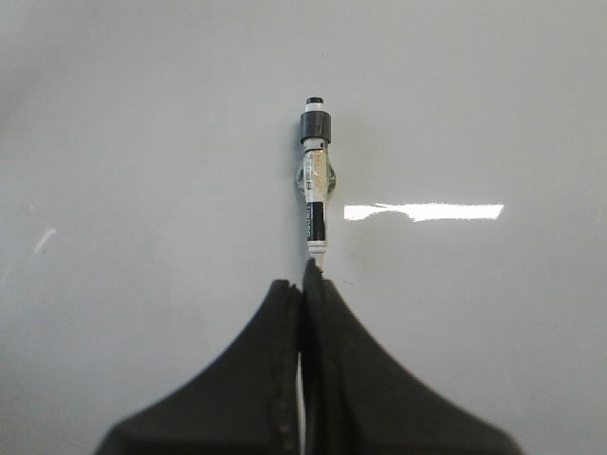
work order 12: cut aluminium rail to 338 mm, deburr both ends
**Question:** distance between the spot at pixel <241, 324> and the black-and-white marker seen at <317, 190> (centimeters)?
**Answer:** 11.8 centimetres

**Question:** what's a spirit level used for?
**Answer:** it's used to check whether a surface is perfectly horizontal or vertical.

**Question:** Along the viewing direction, how far away is the black-and-white marker seen at <317, 190> (centimeters)?
**Answer:** 34.0 centimetres

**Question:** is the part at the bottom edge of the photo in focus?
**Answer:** no, the dark shape at the bottom is pretty blurry.

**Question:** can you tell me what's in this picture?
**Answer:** a slim black and white marker is on a plain pale grey surface, with a dark, blurry gripper pointing toward it from the bottom.

**Question:** The spot at pixel <51, 37> is how far from the camera (centimeters)?
**Answer:** 38.7 centimetres

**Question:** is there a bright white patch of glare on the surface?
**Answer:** yes, on the right side

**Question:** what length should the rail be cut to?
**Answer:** the rail should be cut to 338 mm.

